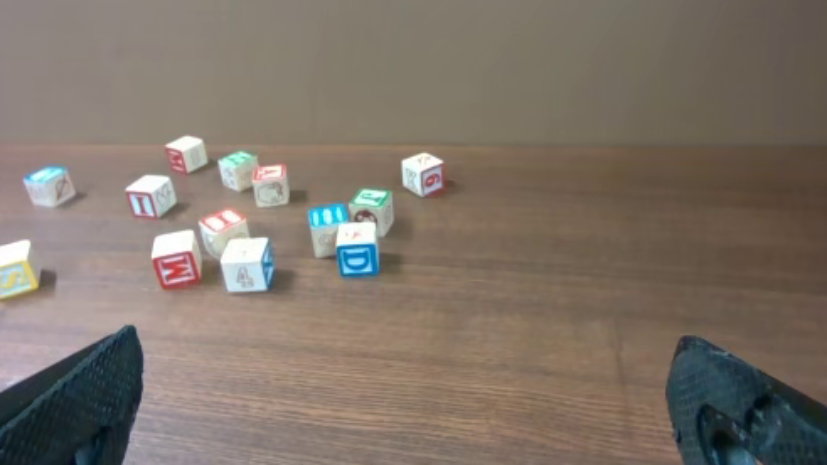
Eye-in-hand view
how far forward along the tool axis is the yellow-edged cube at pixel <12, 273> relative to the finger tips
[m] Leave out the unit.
0.272
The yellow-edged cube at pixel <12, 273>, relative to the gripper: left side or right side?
left
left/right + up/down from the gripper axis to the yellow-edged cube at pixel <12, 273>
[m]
left 0.307, down 0.182
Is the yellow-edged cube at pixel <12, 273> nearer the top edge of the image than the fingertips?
yes
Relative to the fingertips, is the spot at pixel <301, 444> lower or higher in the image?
lower
